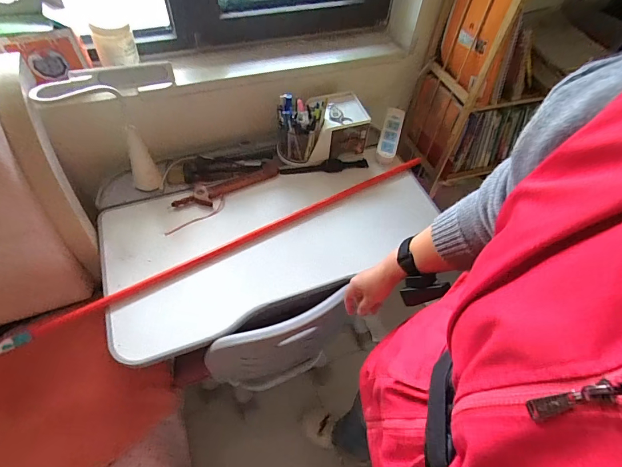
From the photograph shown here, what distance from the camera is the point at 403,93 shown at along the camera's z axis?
3.659 feet

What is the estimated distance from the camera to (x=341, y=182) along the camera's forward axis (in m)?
0.978

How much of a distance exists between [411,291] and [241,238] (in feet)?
1.370

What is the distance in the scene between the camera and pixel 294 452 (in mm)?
1462

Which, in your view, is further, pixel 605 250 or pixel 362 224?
pixel 362 224

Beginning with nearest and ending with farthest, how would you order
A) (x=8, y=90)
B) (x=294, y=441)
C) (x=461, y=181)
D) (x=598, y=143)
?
1. (x=598, y=143)
2. (x=8, y=90)
3. (x=461, y=181)
4. (x=294, y=441)

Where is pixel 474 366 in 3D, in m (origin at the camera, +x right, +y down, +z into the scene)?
(0.113, 0.092, 0.251)

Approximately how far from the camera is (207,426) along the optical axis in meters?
1.376

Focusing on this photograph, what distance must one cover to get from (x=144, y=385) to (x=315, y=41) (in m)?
1.025

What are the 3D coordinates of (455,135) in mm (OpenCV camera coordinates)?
(404, -272, 1012)

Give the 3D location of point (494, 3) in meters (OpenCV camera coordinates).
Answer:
(0.386, -0.483, 0.763)

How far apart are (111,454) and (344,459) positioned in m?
0.690

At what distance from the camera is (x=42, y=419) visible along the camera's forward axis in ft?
2.277

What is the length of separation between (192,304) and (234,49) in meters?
0.701

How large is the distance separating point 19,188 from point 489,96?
105.1 centimetres

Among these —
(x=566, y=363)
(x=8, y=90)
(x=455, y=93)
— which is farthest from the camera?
(x=455, y=93)

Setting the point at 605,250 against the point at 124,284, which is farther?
the point at 124,284

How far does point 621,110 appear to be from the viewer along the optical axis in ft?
0.707

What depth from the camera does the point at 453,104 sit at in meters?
1.027

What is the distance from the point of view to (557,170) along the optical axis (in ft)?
0.799

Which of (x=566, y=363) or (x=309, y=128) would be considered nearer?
(x=566, y=363)

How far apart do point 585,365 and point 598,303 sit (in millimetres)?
33

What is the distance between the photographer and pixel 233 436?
1407mm
